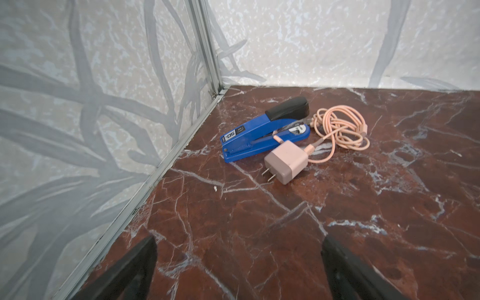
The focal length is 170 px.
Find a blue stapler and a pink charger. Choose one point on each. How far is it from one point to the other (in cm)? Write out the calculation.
Blue stapler: at (259, 135), depth ≈ 26.1 cm
Pink charger: at (285, 162), depth ≈ 22.3 cm
Offset in the image plane ≈ 4.7 cm
Depth offset = 26.1 - 22.3 = 3.8 cm
Straight-line distance = √(offset in the image plane² + depth offset²) = √(4.7² + 3.8²) = 6.0 cm
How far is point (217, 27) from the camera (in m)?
0.412
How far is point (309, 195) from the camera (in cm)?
21.6
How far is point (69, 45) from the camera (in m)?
0.216
